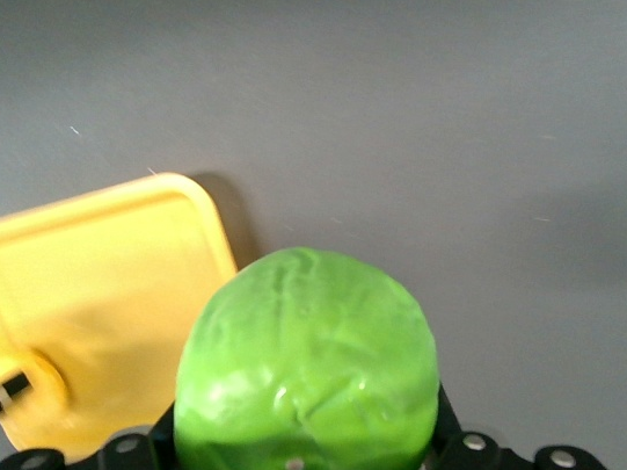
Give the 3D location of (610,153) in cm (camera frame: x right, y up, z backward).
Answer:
(21.8, 6.0, -31.7)

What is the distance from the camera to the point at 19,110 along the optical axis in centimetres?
41.7

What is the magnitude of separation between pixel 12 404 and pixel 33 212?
19.2 centimetres

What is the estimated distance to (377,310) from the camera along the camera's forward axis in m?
0.104

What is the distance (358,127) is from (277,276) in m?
0.263

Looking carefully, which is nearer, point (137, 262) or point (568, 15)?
point (568, 15)

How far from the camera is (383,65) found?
0.337 metres

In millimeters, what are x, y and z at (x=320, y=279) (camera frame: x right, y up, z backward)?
(2, -11, -109)

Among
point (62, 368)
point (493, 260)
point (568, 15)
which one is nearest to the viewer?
point (568, 15)

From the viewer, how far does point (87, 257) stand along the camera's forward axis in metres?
0.440

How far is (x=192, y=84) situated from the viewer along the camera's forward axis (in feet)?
1.228

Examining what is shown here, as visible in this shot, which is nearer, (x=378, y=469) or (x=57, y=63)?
(x=378, y=469)

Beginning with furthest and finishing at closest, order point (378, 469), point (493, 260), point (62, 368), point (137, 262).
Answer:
point (62, 368), point (137, 262), point (493, 260), point (378, 469)

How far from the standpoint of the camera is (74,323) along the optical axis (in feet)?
1.527

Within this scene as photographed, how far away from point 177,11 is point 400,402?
36.3cm

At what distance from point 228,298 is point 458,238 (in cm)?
28.4

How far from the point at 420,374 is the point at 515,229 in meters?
0.282

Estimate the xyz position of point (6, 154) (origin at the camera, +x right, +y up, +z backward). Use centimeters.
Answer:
(-28.7, 7.5, -43.2)

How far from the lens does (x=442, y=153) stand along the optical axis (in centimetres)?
34.4

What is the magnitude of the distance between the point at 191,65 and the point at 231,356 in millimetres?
329

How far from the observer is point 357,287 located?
4.25 inches

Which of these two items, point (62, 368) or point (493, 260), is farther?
point (62, 368)

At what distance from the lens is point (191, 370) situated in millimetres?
103
